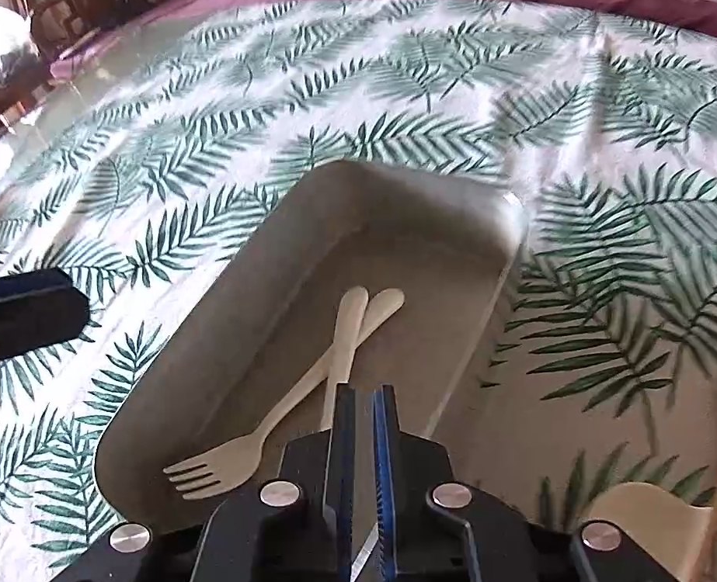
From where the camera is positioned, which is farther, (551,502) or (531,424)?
(531,424)

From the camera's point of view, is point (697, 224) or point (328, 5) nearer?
point (697, 224)

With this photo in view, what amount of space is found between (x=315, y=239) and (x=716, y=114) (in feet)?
1.156

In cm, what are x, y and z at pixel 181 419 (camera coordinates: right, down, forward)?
(-8.4, 6.2, 21.2)

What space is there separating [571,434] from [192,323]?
0.179 meters

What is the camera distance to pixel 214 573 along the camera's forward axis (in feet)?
0.201

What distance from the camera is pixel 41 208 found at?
420 millimetres

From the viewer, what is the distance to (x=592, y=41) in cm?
40.3

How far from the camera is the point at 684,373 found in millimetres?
194

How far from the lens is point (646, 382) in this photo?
0.648ft

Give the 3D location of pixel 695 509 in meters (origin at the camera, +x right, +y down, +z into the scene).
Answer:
(0.139, 0.091, 0.146)

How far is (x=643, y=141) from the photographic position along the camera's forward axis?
297 millimetres

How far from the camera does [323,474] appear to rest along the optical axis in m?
0.089

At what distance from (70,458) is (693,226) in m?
0.405

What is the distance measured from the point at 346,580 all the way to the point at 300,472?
0.088 ft

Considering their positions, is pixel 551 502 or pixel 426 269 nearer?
pixel 551 502

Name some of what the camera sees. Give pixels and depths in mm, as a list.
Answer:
- pale fork (225, 459): 210 mm
- grey metal tray (225, 288): 223 mm

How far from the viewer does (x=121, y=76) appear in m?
0.614
